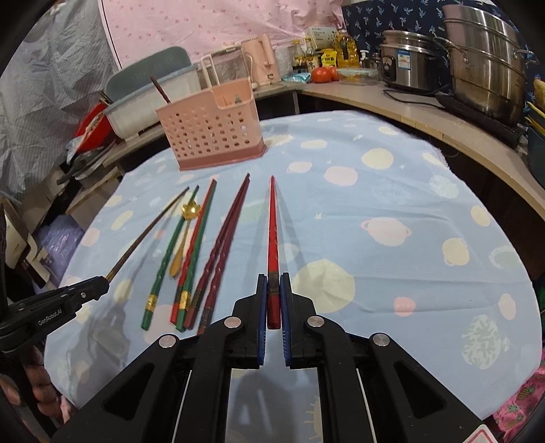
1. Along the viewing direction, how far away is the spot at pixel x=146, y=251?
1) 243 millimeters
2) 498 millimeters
1) 243 millimeters
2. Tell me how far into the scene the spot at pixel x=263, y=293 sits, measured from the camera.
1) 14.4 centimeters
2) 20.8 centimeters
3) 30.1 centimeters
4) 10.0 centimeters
4) 10.0 centimeters
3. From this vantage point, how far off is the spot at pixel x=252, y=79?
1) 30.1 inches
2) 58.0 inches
1) 30.1 inches
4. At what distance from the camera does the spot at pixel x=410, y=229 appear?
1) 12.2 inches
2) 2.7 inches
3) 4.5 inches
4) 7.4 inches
4) 7.4 inches
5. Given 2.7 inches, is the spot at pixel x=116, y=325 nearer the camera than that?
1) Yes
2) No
2) No
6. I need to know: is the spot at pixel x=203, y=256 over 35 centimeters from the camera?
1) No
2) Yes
1) No
